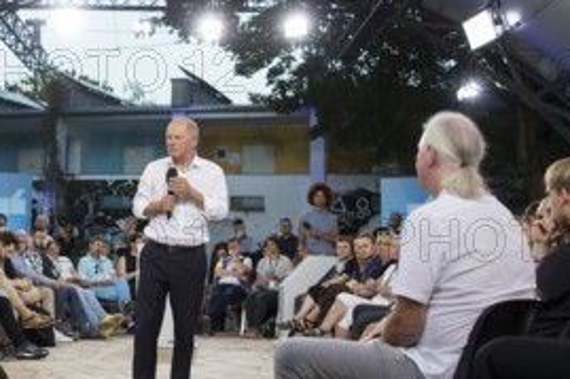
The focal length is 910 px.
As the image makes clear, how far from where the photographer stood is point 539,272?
8.34 ft

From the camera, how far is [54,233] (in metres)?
13.1

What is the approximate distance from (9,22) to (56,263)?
3798 mm

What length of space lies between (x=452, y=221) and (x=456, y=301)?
0.21 m

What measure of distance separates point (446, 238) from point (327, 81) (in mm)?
11417

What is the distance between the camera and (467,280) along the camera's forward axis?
247cm

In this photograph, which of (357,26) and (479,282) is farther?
(357,26)

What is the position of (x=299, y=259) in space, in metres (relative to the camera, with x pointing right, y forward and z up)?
(0.15, 10.14, -0.76)

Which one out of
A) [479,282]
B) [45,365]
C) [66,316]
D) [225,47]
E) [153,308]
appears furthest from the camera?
[225,47]

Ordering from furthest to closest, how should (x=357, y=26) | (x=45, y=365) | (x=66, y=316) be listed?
(x=357, y=26), (x=66, y=316), (x=45, y=365)

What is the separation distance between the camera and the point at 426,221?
2440 millimetres

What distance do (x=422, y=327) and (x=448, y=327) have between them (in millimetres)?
64

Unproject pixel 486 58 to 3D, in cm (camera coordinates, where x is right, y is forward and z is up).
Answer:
(250, 1179, 166)

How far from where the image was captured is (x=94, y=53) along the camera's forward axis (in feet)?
37.7

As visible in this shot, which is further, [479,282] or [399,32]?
[399,32]

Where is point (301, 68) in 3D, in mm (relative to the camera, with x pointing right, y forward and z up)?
(251, 14021, 1857)

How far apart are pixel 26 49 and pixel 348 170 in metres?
6.57

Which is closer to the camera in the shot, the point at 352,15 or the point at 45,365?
the point at 45,365

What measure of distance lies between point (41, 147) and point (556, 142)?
10.7m

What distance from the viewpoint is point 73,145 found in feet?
60.6

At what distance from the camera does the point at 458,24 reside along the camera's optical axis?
1182 cm

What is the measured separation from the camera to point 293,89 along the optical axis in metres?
14.2

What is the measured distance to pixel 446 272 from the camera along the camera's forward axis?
248cm
